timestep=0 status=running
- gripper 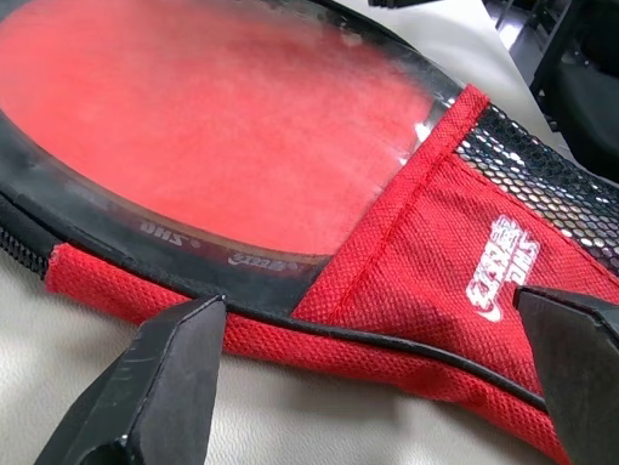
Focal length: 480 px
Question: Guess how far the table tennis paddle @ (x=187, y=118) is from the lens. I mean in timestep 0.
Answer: 6.2 inches

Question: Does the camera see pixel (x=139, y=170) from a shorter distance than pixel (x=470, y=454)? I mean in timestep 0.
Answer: no

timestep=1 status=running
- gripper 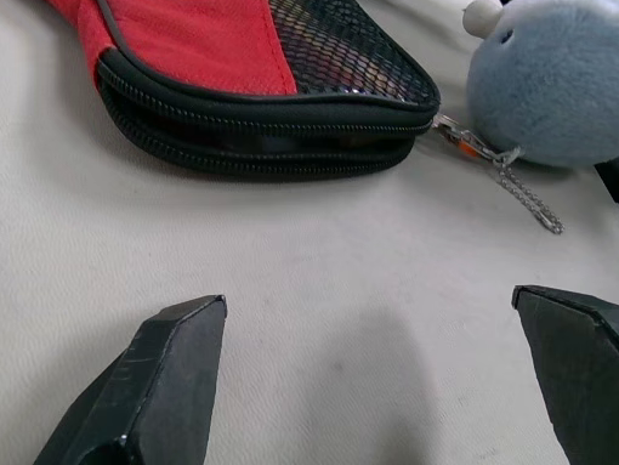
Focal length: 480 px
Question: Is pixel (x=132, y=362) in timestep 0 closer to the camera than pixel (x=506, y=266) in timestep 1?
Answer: yes

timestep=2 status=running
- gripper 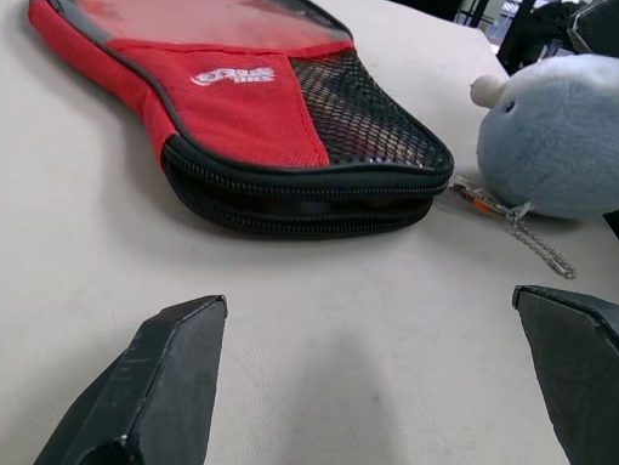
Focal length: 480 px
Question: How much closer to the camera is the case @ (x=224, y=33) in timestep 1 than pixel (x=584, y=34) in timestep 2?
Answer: 2.6 inches

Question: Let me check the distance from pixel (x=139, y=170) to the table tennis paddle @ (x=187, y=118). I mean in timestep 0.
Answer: 1.2 inches

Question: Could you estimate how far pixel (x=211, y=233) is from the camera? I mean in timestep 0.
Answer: 5.1 inches

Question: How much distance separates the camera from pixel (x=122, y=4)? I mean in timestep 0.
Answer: 7.6 inches

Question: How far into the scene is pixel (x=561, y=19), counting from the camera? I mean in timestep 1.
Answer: 6.3 inches

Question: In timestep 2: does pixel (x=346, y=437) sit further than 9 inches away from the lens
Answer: no

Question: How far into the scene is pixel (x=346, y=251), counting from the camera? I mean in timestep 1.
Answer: 5.5 inches

